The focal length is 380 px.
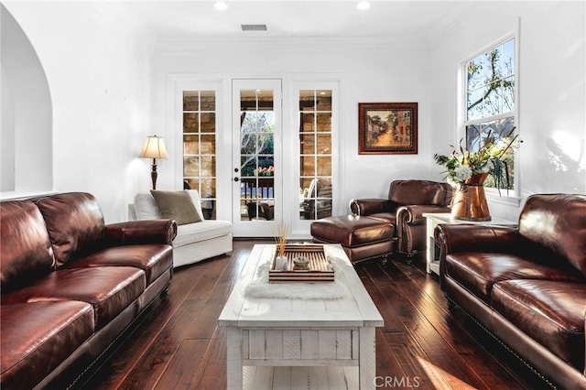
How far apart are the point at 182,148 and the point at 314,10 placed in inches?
103

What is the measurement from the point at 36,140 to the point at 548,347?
3.68 m

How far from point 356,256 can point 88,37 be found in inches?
134

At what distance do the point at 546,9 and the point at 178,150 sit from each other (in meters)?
4.50

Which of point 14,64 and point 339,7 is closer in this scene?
point 14,64

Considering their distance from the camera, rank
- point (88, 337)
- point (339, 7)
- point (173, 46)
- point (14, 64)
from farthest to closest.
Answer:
1. point (173, 46)
2. point (339, 7)
3. point (14, 64)
4. point (88, 337)

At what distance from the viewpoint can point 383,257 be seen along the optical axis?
13.4 ft

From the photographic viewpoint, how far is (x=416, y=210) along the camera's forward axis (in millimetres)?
4027

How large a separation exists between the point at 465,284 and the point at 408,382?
2.64 ft

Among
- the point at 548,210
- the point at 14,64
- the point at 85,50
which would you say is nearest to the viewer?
the point at 548,210

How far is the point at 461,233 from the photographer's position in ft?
8.72

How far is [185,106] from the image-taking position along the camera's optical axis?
17.9 feet

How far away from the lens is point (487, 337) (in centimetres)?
226

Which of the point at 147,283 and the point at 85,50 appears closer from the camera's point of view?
the point at 147,283

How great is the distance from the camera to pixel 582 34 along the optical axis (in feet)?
8.64

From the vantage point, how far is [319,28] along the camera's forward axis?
192 inches

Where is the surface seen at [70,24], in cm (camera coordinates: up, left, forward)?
(151, 197, 333)

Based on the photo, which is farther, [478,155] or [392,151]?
[392,151]

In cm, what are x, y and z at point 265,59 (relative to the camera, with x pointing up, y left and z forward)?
(193, 40, 534)

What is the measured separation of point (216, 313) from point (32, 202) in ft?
4.47

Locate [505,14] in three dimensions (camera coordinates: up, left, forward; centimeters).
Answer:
(172, -203, 359)

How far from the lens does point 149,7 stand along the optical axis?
13.9 ft

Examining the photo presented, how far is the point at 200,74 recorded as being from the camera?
5.33 metres
